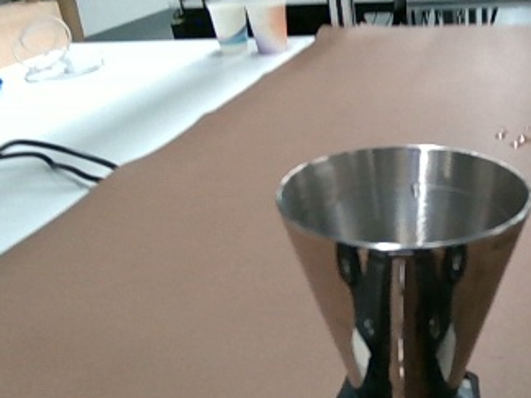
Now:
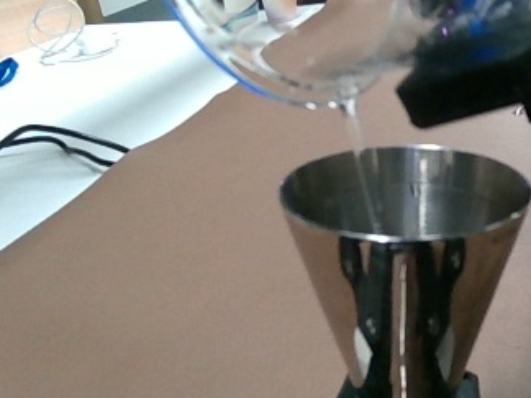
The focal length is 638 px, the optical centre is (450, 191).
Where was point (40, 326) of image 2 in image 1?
[28, 336]
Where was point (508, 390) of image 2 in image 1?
[492, 397]
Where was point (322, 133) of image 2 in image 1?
[313, 152]
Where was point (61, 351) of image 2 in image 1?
[50, 359]
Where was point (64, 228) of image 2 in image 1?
[52, 241]
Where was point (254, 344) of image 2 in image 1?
[244, 354]
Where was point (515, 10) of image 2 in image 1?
moved
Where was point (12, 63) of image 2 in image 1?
out of view
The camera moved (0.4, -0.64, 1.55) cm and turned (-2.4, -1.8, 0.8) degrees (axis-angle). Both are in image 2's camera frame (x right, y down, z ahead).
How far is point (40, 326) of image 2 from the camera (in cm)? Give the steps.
Match in image 1: (28, 336)
Lens distortion: too large to triangulate
Estimated depth ≈ 38.9 cm
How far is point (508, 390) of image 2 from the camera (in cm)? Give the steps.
Match in image 1: (492, 397)
Lens distortion: small
Corrected for the turn = (492, 397) rotated by (2.4, 1.8, -0.8) degrees = (514, 368)
Parallax in y = 368 − 390 = -22 px
Pixels from centre = 368 − 191 = 177 px
Depth = (focal length × move down − pixels from centre × move ahead) ÷ parallax = (638 × (-0.64) − 177 × 1.55) ÷ (-22) = (-408.32 − 274.35) ÷ (-22) = -682.67 ÷ (-22) = 31.0 cm
